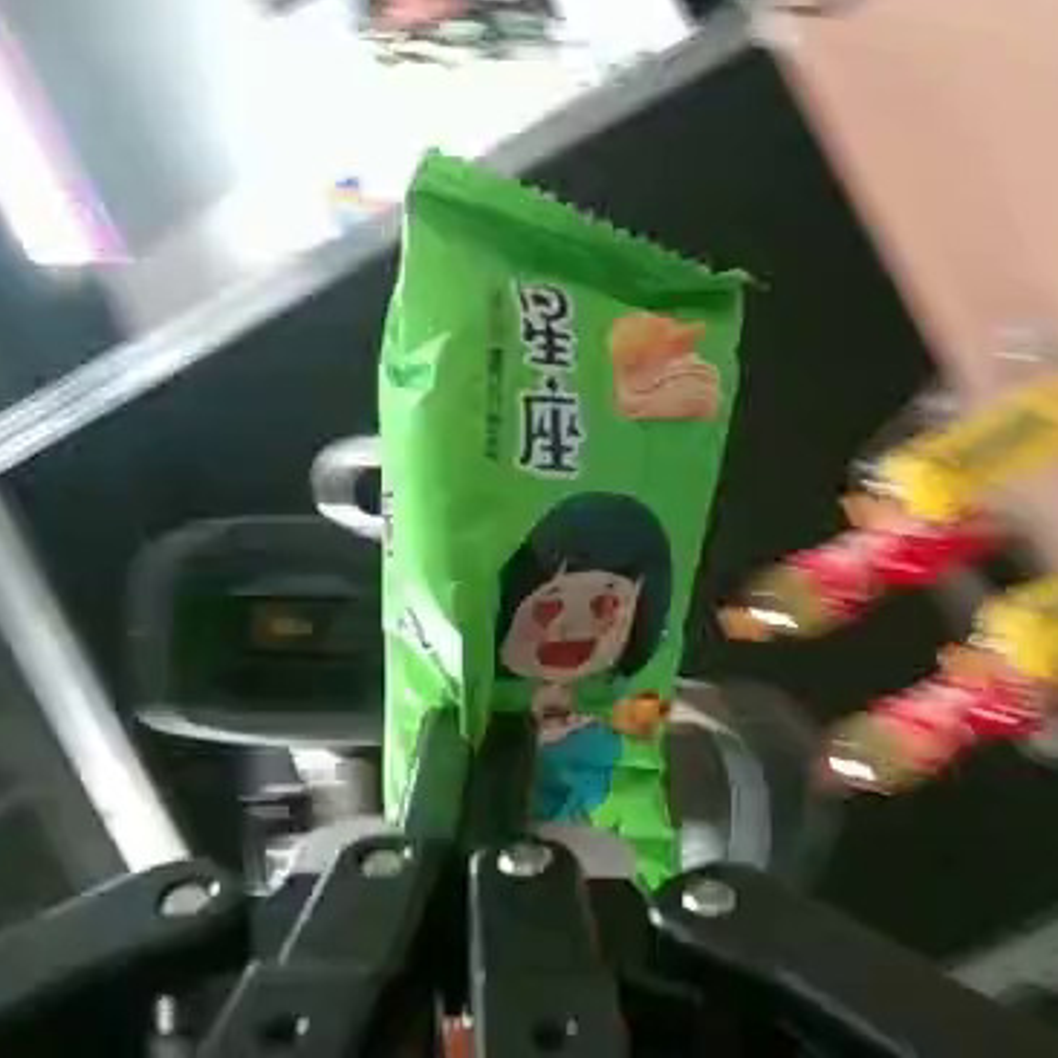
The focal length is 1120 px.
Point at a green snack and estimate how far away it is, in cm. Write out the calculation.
Position in the image: (559, 351)
Edge pixels: (386, 499), (702, 539)
Span in the image = √((702 − 386)² + (539 − 499)²) = 319 px
True span ≈ 4.2 cm
Depth = focal length × true span ÷ span in the image = 1120 × 4.2 ÷ 319 = 14.7 cm
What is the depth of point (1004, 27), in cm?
70.3
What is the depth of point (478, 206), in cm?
14.3
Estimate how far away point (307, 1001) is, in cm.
8.1
